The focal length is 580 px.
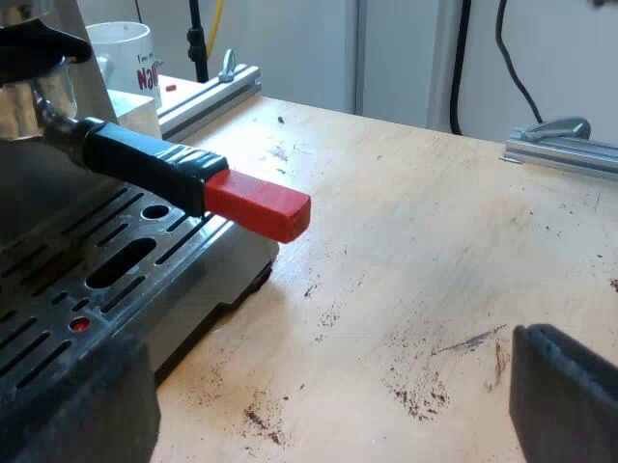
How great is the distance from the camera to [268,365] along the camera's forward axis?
37.8 centimetres

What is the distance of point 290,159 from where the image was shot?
1.999 feet

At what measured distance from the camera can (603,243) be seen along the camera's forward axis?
19.14 inches

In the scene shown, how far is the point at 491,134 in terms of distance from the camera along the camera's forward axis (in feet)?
5.424

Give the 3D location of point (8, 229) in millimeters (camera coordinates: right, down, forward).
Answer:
(-200, -11, 383)

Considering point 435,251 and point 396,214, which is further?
point 396,214

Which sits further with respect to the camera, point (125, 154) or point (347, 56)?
point (347, 56)

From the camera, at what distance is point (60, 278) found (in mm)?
362

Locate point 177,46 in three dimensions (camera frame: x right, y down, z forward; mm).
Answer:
(-379, -543, 1603)

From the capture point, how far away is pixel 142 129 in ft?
1.739

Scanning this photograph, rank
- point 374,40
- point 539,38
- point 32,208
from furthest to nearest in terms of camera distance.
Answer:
point 374,40 > point 539,38 > point 32,208

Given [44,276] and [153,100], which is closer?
[44,276]

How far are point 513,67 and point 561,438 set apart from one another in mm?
1563

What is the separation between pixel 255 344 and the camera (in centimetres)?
39.3

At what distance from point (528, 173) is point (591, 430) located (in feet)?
1.743

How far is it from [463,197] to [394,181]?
2.69 inches

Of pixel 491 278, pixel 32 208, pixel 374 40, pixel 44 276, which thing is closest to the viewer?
pixel 44 276

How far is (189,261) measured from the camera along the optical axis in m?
0.373

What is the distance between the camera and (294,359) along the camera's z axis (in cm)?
38.2

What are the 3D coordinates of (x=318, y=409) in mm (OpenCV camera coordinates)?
(1, 98, 350)

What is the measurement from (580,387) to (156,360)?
0.290 m

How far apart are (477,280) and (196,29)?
2.788 ft

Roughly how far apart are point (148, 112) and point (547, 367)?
0.492m
